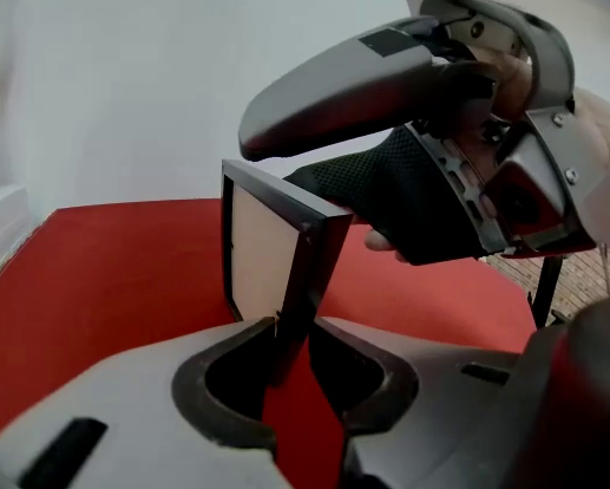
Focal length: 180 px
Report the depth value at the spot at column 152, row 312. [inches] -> It's 5.7 in away.
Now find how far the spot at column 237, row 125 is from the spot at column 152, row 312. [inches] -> That's roughly 17.5 in.
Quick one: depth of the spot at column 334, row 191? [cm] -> Somewhere near 11.8 cm.
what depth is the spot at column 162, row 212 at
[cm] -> Roughly 31.3 cm from the viewpoint.
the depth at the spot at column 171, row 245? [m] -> 0.240 m or so.
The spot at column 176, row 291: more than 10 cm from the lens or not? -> yes
